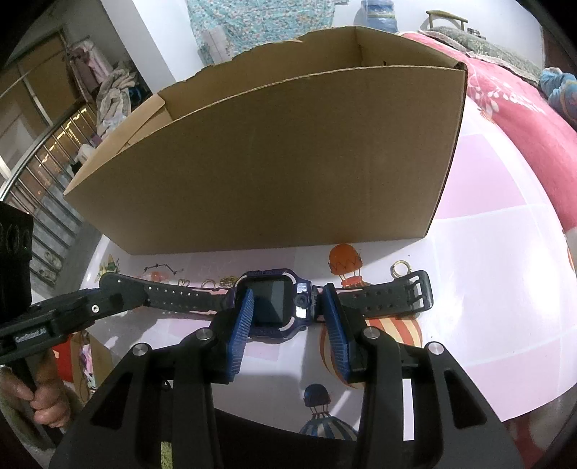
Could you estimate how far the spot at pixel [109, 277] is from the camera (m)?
0.120
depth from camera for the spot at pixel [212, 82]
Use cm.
23.2
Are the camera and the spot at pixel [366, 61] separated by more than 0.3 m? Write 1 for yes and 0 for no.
0
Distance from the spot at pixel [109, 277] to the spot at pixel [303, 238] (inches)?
5.6
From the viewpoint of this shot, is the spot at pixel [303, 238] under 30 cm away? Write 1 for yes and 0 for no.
1
